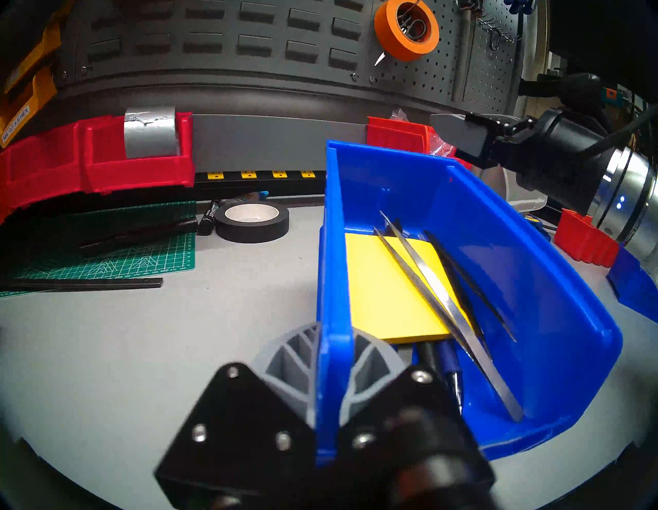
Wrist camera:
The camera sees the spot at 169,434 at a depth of 126 millimeters.
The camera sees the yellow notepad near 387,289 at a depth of 153 millimeters.
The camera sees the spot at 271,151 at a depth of 382 millimeters.
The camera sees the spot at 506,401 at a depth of 107 millimeters.
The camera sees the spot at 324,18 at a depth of 334 millimeters.
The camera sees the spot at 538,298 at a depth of 110 millimeters.
